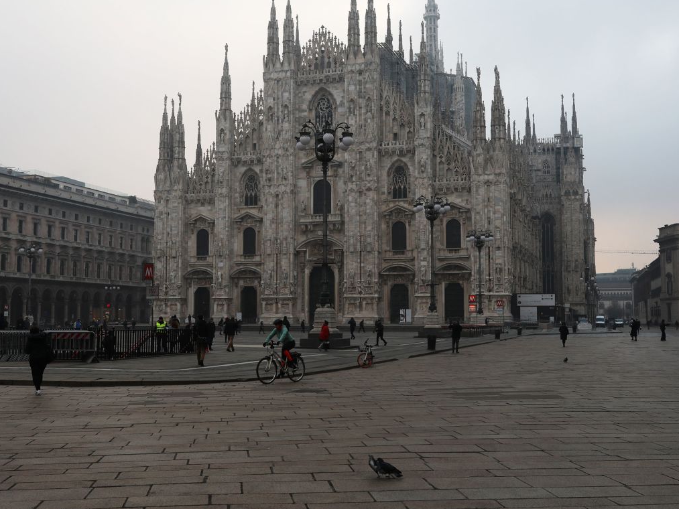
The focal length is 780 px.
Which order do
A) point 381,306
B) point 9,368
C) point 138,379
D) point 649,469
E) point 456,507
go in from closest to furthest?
point 456,507 < point 649,469 < point 138,379 < point 9,368 < point 381,306

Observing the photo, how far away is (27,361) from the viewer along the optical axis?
23.3m

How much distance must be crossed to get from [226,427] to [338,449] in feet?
7.60

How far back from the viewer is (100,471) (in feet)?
24.6

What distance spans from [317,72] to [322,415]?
179 ft

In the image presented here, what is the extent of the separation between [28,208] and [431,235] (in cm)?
4836

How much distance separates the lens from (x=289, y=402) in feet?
43.1

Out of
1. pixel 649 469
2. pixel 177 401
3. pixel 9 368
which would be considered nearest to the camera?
pixel 649 469

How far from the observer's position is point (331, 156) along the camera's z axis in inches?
1128

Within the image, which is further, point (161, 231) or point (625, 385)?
point (161, 231)

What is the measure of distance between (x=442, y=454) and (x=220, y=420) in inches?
156

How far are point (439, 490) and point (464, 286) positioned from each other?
52.3 metres

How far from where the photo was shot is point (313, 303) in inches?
2426

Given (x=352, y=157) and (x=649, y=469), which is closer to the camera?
(x=649, y=469)

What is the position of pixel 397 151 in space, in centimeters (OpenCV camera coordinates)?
(447, -802, 5986)

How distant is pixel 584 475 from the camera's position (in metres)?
7.12

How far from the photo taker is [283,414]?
11.6 metres

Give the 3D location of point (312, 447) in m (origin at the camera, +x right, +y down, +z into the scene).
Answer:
(-0.30, 2.16, 8.70)

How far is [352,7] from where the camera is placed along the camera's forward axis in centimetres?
6007

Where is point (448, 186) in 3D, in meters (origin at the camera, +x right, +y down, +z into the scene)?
(8.28, -5.16, 58.50)

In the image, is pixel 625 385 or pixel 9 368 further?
pixel 9 368

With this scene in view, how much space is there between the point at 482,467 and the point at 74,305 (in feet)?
252

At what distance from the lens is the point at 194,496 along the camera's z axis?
6444mm
